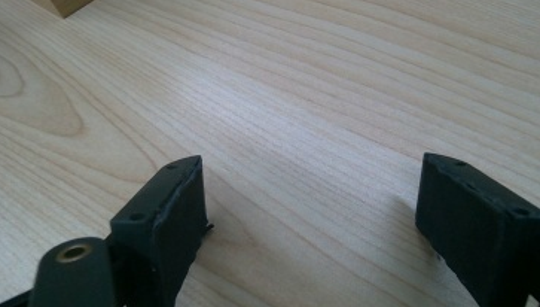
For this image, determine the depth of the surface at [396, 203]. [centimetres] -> 10.5 centimetres
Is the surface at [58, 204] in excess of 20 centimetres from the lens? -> No
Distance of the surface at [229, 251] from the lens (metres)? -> 0.100 metres
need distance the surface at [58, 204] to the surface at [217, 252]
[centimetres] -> 5.7 centimetres
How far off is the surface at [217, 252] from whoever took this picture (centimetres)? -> 10.0 centimetres
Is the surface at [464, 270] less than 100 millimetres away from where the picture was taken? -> Yes
